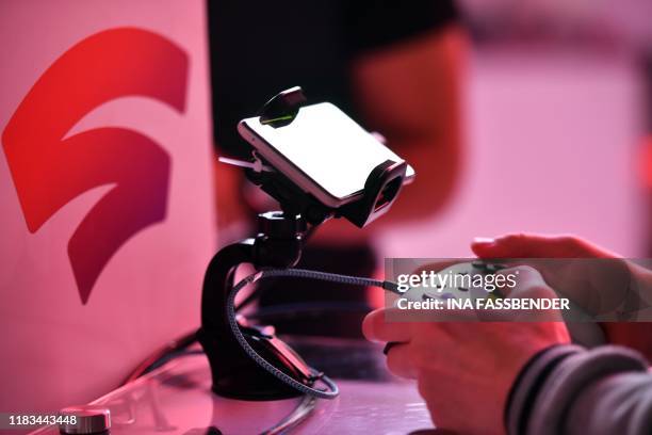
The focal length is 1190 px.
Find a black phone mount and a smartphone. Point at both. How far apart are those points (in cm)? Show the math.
Black phone mount: at (276, 254), depth ≈ 84.5 cm
Smartphone: at (321, 151), depth ≈ 85.7 cm
Offset in the image plane ≈ 8.0 cm
Depth offset = 85.7 - 84.5 = 1.2 cm
Distance = √(offset in the image plane² + depth offset²) = √(8.0² + 1.2²) = 8.1 cm
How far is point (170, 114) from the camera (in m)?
1.002
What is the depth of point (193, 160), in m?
1.041
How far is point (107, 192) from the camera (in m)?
0.918
